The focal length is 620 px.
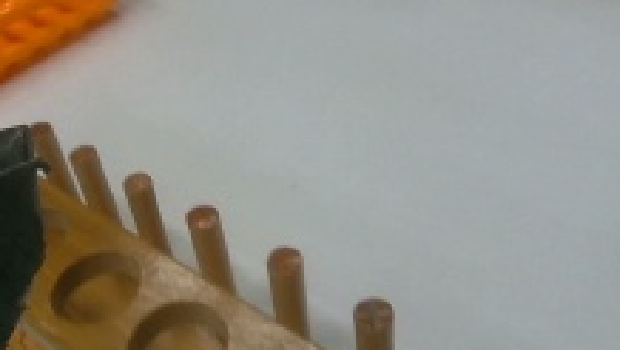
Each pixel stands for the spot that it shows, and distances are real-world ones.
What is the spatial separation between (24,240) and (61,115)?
0.306 metres

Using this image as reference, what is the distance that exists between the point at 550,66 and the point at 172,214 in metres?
0.223

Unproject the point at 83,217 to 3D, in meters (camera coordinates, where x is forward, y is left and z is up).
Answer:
(0.174, 0.065, -0.012)

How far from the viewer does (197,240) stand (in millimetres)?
187

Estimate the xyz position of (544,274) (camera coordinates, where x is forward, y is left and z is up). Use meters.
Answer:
(0.252, -0.091, -0.038)

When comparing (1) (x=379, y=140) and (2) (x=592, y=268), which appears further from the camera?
(1) (x=379, y=140)

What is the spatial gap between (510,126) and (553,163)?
0.031m

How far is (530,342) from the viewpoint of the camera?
231 millimetres

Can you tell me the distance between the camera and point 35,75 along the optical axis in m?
0.399

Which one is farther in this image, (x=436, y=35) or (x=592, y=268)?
(x=436, y=35)

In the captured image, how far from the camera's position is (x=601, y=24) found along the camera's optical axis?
0.378 meters

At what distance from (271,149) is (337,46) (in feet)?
0.339

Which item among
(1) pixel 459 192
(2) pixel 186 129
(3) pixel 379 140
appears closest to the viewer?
(1) pixel 459 192

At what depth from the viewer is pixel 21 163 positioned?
0.261 ft

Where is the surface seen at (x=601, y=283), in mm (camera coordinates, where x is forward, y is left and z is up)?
(247, -110, -40)

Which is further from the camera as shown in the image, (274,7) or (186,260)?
(274,7)

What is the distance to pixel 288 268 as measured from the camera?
0.560ft

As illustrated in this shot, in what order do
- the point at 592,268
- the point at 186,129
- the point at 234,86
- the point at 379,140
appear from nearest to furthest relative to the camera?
the point at 592,268 < the point at 379,140 < the point at 186,129 < the point at 234,86

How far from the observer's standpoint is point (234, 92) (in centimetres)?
36.3

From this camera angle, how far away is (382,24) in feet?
1.324

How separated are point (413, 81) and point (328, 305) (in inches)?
6.19

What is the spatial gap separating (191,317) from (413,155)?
0.182 meters

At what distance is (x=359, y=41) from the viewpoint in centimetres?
39.1
